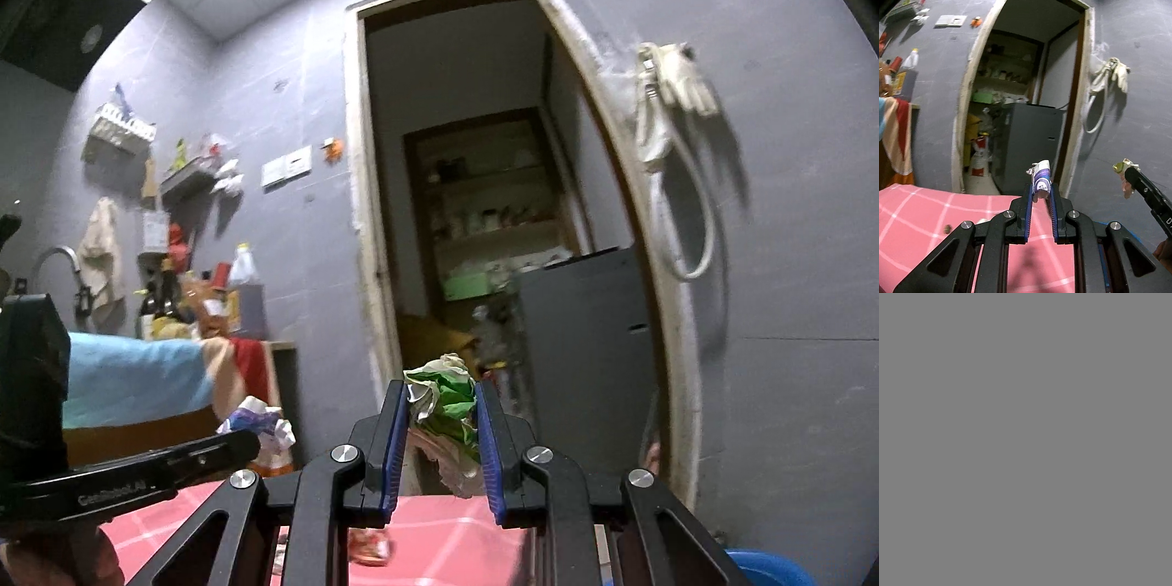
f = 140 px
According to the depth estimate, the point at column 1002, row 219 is sixty-eight millimetres from the camera.
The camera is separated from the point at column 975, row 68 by six hundred three millimetres.
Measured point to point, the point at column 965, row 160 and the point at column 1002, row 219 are one thousand six hundred thirty-three millimetres apart.
